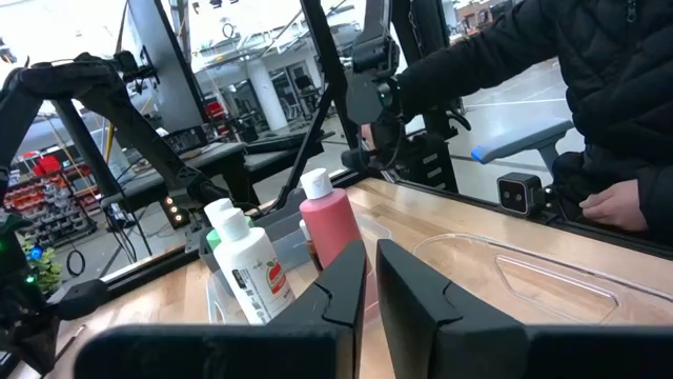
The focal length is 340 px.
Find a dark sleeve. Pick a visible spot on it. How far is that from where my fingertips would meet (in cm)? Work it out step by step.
Where the fingertips would meet: pixel (371, 252), depth ≈ 11.0 cm
Dark sleeve: pixel (468, 67), depth ≈ 54.5 cm
Ahead = object depth - fingertip depth = 54.5 - 11.0 = 43.5 cm
Right of the fingertips ≈ 19.7 cm
Down from the fingertips ≈ -22.0 cm
Distance = sqrt(ahead^2 + right^2 + down^2) = sqrt(43.5^2 + 19.7^2 + (-22.0)^2) = 52.6 cm
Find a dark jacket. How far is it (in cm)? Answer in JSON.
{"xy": [623, 101], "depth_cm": 40.7}
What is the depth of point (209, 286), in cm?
39.4
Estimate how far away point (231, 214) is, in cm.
30.2
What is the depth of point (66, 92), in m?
0.530
